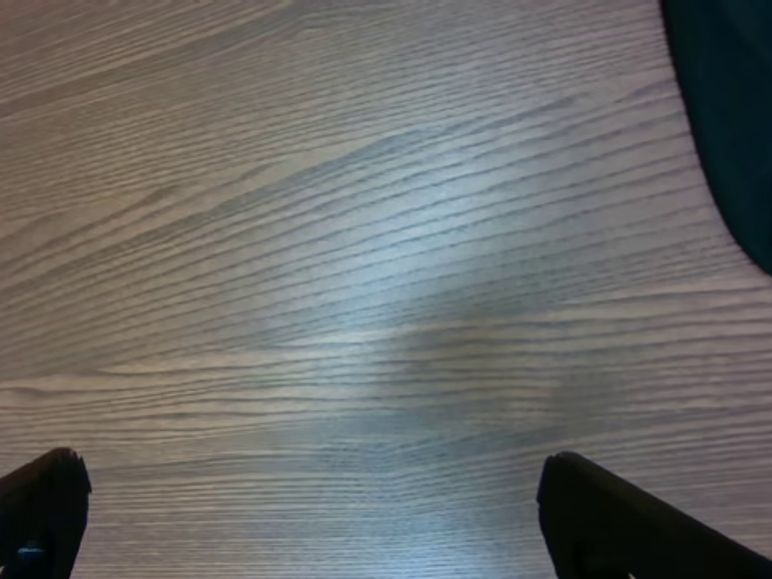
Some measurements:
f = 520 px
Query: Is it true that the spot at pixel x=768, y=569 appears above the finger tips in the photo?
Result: No.
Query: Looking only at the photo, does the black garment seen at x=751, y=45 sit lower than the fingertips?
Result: No.
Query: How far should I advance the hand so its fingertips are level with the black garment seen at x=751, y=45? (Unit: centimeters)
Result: 23.4 cm.
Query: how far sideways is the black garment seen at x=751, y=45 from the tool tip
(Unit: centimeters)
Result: Right by 23.3 cm.
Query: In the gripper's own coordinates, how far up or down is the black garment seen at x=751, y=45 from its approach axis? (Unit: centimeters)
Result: Up by 7.4 cm.
